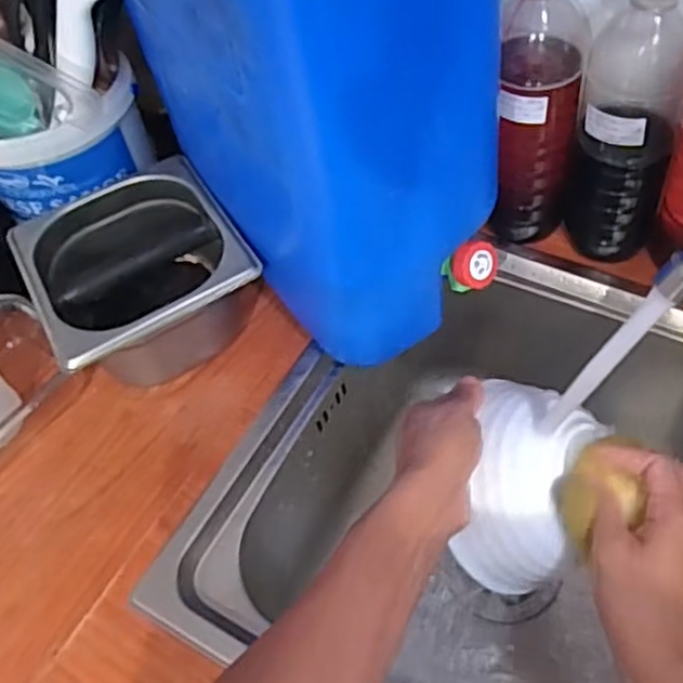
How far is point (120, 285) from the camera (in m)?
0.583
